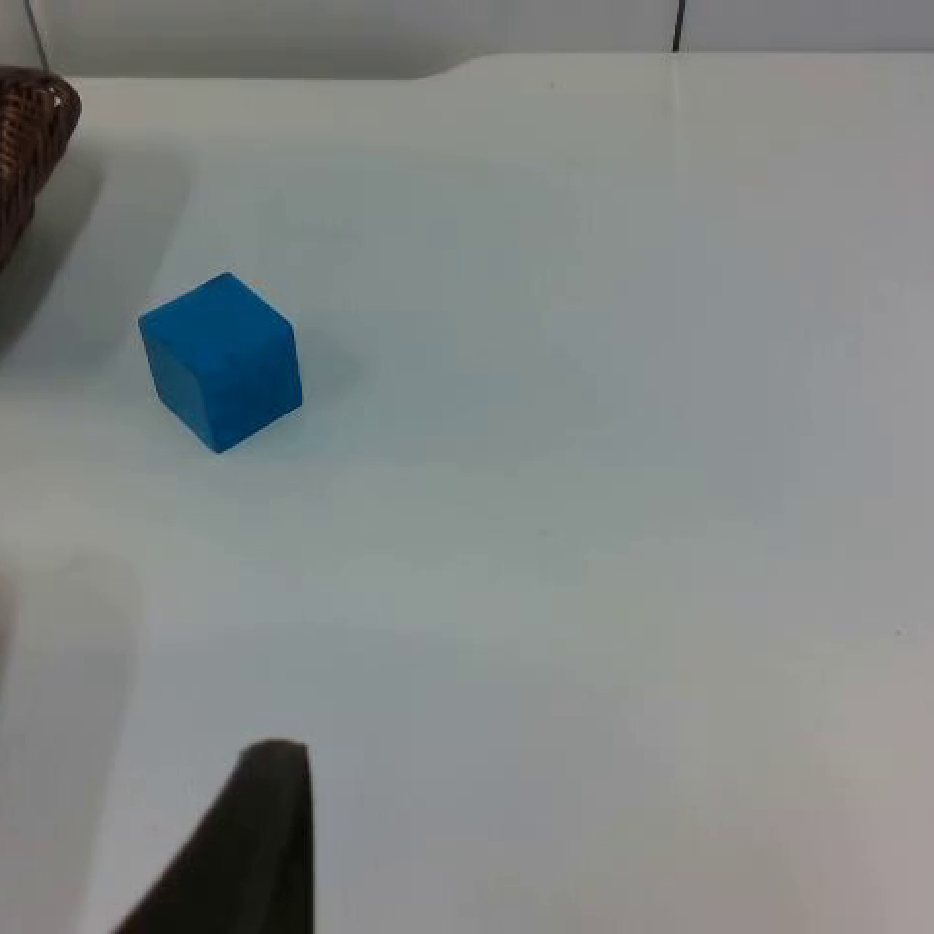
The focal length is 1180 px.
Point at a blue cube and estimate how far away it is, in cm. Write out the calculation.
Location: (220, 362)
Endpoints: (189, 290), (260, 428)
Apparent size = sqrt((260 - 189)**2 + (428 - 290)**2) = 155 px
Real size ~ 6.8 cm
Distance = focal length * real size / apparent size = 1180 * 6.8 / 155 = 51.8 cm
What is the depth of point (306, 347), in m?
0.57
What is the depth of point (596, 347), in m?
0.56
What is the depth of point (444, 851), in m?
0.40
